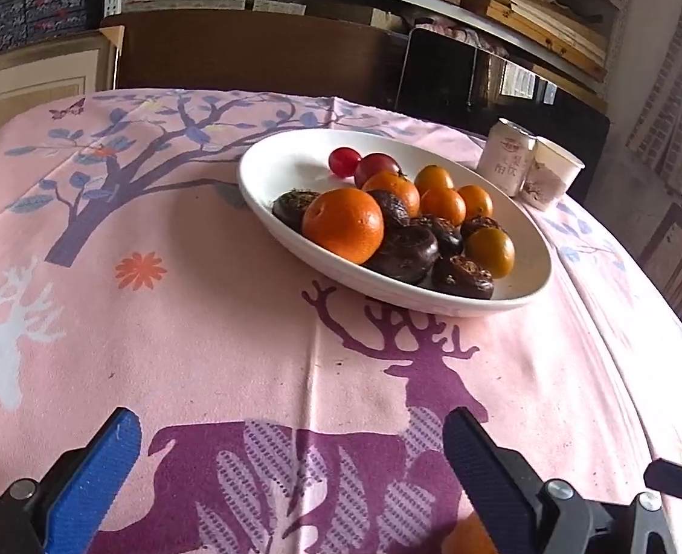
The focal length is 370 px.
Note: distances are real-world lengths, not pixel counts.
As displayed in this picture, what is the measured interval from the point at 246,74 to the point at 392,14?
21.94 inches

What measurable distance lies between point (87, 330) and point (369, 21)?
122.8cm

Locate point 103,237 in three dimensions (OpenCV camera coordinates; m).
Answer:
(-0.156, -0.030, 0.210)

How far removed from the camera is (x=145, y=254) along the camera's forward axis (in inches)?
8.15

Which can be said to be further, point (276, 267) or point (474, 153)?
point (474, 153)

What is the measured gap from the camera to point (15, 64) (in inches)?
26.49

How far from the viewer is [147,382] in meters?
0.146

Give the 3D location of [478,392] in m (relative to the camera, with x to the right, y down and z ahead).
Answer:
(0.078, 0.062, 0.190)

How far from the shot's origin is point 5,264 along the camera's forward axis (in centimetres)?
16.6

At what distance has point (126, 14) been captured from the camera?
0.771 metres

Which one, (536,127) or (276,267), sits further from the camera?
(536,127)

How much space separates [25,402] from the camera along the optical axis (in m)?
0.115

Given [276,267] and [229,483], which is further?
[276,267]

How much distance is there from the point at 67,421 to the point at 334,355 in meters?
0.134

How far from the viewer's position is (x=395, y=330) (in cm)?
21.0

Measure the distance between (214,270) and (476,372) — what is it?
0.165 metres

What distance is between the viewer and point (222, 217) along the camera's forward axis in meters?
0.252

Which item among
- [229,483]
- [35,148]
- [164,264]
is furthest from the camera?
[35,148]

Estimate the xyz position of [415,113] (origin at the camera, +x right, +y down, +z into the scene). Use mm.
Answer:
(250, -520, 1094)

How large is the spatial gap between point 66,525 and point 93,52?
1.202 m

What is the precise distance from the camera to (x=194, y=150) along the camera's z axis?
332 millimetres

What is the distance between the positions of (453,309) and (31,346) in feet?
0.732

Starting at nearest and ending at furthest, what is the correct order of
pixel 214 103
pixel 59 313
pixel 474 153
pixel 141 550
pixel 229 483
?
pixel 141 550
pixel 229 483
pixel 59 313
pixel 214 103
pixel 474 153
